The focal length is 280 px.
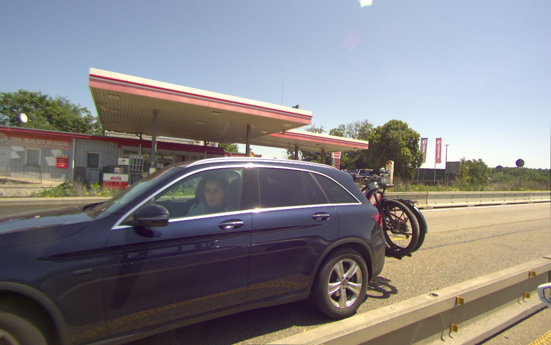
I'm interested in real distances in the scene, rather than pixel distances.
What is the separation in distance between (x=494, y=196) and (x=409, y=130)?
30.9 metres

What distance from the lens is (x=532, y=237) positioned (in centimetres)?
735

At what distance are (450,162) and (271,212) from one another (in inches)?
2205

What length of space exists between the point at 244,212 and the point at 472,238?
711 centimetres

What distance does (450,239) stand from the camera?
22.5ft

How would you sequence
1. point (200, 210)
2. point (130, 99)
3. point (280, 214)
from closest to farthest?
point (200, 210)
point (280, 214)
point (130, 99)

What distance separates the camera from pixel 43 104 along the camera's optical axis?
43.9m

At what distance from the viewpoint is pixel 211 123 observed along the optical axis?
2041 cm

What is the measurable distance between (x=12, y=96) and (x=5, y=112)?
4.24 metres

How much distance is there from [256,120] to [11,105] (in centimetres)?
4461

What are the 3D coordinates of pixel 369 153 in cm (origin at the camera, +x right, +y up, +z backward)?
(1544, 331, -4741)

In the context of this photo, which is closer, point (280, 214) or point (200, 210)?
point (200, 210)

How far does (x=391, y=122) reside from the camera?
48.1 metres

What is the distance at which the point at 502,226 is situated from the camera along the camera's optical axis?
28.8ft

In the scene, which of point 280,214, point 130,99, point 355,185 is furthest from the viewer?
point 130,99

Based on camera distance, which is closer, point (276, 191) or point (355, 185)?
point (276, 191)

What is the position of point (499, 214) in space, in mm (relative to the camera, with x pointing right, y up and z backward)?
(9429, -1610, -12009)

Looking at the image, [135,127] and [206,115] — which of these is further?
[135,127]

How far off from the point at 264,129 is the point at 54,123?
3869cm

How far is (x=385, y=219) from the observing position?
3289 mm

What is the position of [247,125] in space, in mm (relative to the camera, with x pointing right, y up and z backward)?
(-2100, 3285, -19668)

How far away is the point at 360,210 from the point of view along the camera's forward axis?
3214 millimetres

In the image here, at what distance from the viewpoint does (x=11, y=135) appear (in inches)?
852
